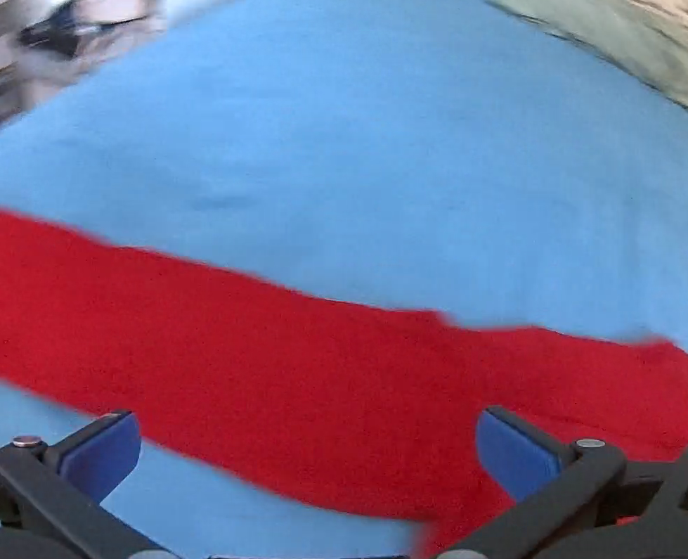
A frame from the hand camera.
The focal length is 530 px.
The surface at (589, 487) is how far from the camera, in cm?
about 8 cm

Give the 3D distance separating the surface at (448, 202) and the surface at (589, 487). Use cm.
about 37 cm

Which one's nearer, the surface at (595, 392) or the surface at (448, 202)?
the surface at (595, 392)

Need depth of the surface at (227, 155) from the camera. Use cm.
about 40 cm

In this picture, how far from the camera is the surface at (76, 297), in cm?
about 27 cm

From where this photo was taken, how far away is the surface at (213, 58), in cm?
about 47 cm

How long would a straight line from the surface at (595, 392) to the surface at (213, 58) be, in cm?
about 45 cm

